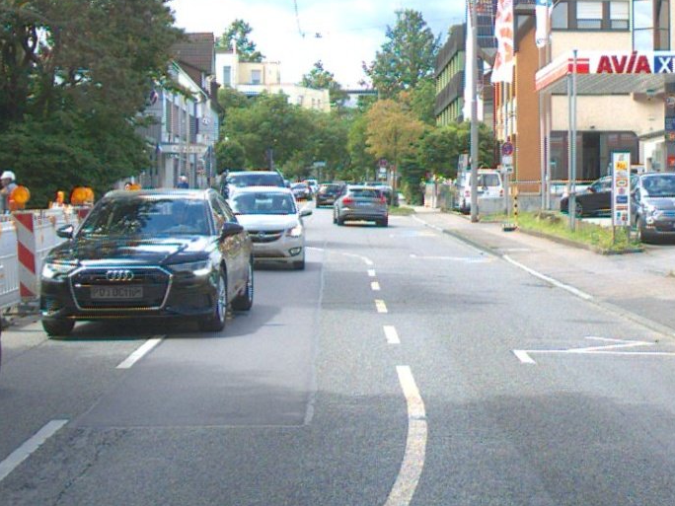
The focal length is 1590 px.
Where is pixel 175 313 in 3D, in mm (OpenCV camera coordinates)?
(-1677, 595, 16931)

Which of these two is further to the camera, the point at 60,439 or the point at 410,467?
the point at 60,439

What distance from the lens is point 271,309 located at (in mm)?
19684

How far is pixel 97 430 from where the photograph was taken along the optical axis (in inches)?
395

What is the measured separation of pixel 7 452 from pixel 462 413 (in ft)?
10.2

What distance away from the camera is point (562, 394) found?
465 inches

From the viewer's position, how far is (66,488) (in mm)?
8111

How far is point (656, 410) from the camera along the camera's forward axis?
11.0 metres

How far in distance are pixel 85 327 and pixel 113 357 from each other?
3264 mm

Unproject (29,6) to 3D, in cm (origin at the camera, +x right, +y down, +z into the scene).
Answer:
(-973, -749, 5150)

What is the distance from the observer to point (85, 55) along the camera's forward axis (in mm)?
45938

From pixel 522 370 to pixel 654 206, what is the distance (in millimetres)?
22708

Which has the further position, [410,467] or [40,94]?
[40,94]

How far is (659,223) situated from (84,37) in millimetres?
17160

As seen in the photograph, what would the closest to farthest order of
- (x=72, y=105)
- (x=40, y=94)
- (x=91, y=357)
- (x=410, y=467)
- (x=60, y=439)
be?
(x=410, y=467) → (x=60, y=439) → (x=91, y=357) → (x=72, y=105) → (x=40, y=94)

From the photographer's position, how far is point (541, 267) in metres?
30.8

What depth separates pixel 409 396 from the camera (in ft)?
38.6

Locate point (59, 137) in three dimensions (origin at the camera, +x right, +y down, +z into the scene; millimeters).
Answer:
(-8873, -3572, 52261)

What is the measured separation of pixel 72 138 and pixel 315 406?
4243cm

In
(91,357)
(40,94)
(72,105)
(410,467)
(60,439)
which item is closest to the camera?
(410,467)

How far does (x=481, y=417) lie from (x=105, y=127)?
44513mm

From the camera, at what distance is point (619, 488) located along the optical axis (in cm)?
814

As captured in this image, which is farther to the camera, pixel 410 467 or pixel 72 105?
pixel 72 105
